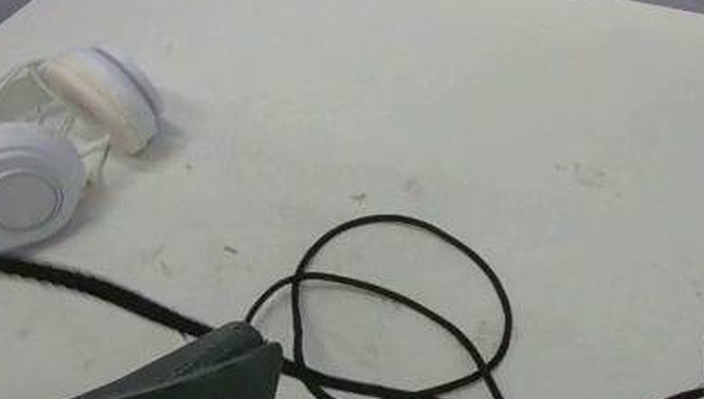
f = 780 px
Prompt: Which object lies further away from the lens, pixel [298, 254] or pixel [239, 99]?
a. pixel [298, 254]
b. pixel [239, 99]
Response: b

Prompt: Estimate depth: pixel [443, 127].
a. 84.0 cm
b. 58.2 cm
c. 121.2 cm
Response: b

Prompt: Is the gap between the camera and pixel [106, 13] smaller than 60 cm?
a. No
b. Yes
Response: a

